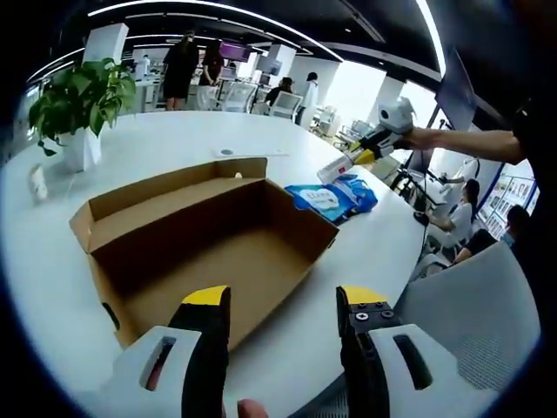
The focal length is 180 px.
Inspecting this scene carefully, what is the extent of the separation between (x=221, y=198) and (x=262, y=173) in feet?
0.32

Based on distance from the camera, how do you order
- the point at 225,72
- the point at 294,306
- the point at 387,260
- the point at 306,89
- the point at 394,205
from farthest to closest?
the point at 306,89 > the point at 225,72 > the point at 394,205 > the point at 387,260 > the point at 294,306

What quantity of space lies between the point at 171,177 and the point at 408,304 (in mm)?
553

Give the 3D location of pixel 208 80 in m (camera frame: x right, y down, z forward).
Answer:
(-1.125, -1.850, 2.043)

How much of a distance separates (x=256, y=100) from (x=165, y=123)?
335.7 cm

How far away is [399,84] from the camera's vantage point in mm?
3490

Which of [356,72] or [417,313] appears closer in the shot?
[417,313]

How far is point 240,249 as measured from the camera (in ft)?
0.94

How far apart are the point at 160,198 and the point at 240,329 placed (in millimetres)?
249

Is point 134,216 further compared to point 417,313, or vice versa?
point 417,313

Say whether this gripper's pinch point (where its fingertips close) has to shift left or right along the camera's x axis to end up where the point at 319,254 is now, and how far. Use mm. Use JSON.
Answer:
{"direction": "right", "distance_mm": 58}

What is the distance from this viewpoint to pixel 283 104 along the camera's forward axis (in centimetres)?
279.3

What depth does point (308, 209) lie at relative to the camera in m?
0.28

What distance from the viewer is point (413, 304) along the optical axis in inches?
10.76

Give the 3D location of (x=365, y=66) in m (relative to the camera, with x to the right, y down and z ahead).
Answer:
(2.394, -4.220, 3.923)

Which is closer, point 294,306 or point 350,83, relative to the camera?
point 294,306

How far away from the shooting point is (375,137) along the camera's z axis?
14.51 inches

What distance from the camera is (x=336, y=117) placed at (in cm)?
441.1

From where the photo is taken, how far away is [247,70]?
3768 millimetres

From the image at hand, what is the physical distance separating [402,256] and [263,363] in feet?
1.42

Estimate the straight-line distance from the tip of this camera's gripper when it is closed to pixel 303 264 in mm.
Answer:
187

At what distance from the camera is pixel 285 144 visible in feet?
2.49

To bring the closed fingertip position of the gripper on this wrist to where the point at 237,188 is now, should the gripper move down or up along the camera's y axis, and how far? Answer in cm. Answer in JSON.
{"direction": "up", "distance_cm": 7.8}

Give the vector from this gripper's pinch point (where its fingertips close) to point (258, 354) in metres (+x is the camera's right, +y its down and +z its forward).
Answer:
(-0.030, 0.130, 0.045)

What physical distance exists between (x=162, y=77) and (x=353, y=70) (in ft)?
16.98

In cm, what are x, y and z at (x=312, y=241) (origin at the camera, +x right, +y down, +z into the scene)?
(4.3, 5.6, 29.2)

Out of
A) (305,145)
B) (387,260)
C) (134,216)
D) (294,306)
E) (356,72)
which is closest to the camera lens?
(134,216)
